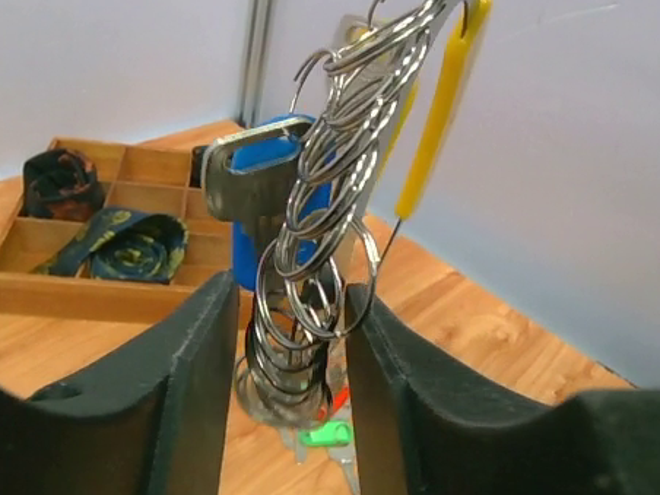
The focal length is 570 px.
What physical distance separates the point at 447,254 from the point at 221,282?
690mm

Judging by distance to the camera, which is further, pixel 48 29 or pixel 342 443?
pixel 48 29

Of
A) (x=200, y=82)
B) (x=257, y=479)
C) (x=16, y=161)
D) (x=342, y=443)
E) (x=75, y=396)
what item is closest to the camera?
(x=75, y=396)

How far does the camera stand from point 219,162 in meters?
0.133

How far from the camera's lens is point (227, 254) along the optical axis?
62.0 cm

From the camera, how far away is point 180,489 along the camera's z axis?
7.3 cm

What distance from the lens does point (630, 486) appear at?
0.108ft

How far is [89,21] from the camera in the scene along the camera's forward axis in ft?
2.185

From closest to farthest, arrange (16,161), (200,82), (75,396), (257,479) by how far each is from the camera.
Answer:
(75,396) → (257,479) → (16,161) → (200,82)

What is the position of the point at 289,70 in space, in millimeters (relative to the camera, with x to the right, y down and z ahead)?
(-63, -274, 869)

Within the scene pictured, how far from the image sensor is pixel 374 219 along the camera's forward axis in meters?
0.780

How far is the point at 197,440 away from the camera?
8.4cm

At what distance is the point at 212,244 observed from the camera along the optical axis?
0.610m

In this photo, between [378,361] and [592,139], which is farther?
[592,139]

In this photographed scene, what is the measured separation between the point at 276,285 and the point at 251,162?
0.030m

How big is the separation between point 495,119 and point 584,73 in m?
0.111

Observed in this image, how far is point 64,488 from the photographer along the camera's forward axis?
4.5 centimetres

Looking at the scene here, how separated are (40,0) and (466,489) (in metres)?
0.718

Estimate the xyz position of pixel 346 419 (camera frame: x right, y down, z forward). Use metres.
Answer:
(0.014, 0.152, 0.513)

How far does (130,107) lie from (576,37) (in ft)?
1.860

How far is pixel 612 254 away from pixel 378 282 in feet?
0.859

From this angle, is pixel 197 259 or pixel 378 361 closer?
pixel 378 361

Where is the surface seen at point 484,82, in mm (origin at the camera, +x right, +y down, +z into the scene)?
(182, -196, 680)
